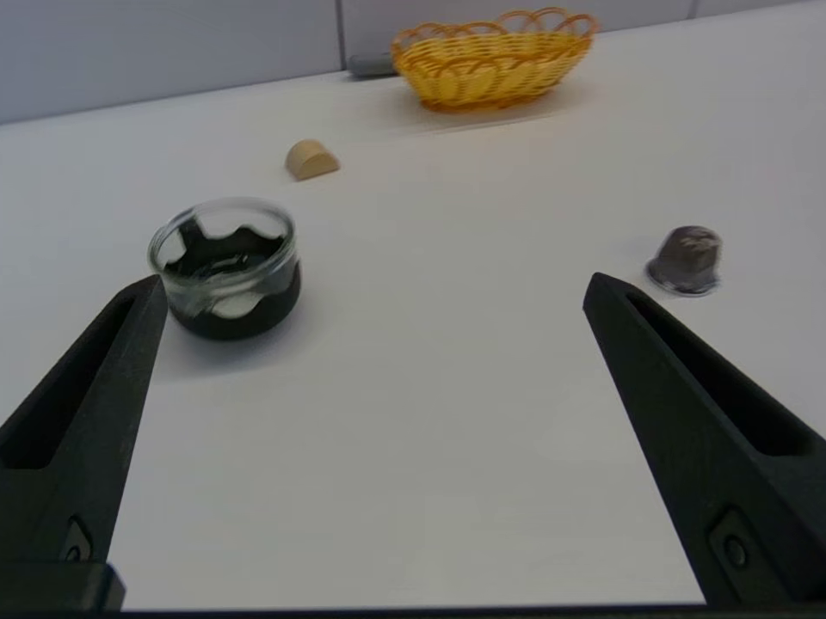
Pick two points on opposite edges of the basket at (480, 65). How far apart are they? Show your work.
Physical size ≈ 15.9 cm
Opposite edges: (401, 74), (589, 48)
Size in the image = sqrt((589 - 401)^2 + (74 - 48)^2) = 190 px
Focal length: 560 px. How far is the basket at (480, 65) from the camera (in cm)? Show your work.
Depth = focal length * physical size / size in the image = 560 * 15.9 / 190 = 46.9 cm
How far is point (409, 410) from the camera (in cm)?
25.8
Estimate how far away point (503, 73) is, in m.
0.462
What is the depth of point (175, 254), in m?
0.314
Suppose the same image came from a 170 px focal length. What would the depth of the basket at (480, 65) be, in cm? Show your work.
Depth = focal length * physical size / size in the image = 170 * 15.9 / 190 = 14.2 cm
